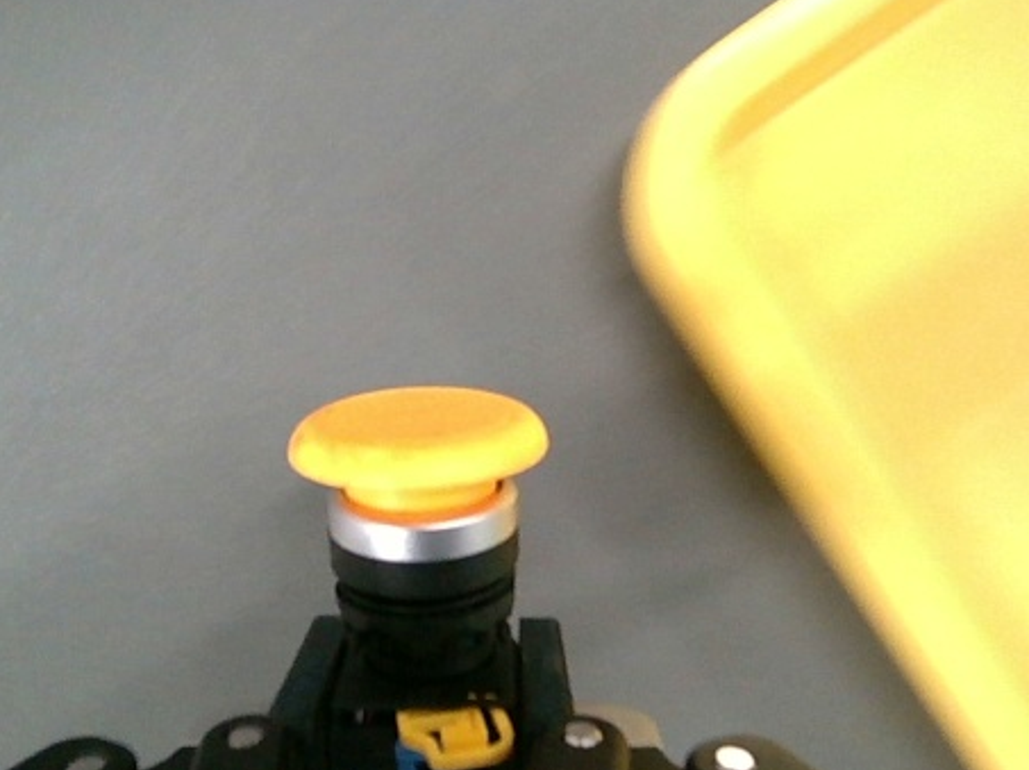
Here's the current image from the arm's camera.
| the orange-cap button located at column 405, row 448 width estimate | 0.039 metres |
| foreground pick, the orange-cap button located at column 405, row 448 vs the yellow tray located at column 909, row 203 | the orange-cap button |
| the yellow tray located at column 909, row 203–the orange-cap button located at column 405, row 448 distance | 0.167 metres |
